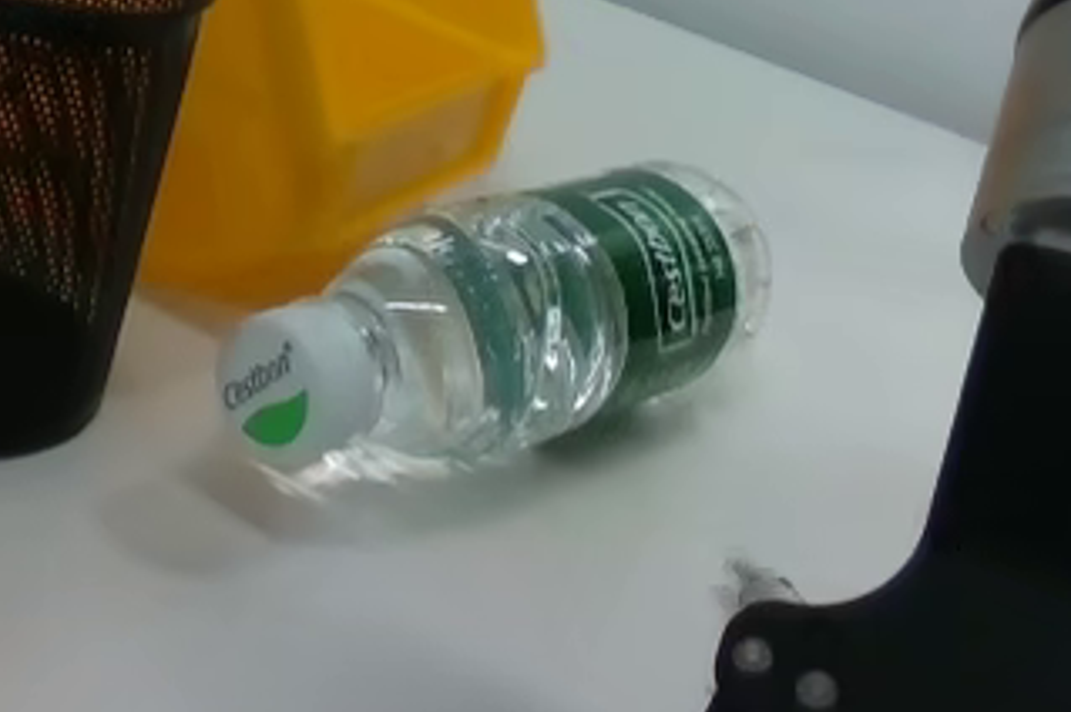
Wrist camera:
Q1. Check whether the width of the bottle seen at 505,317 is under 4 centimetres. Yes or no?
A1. No

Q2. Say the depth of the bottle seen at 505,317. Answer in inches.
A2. About 18.3 inches from the camera.

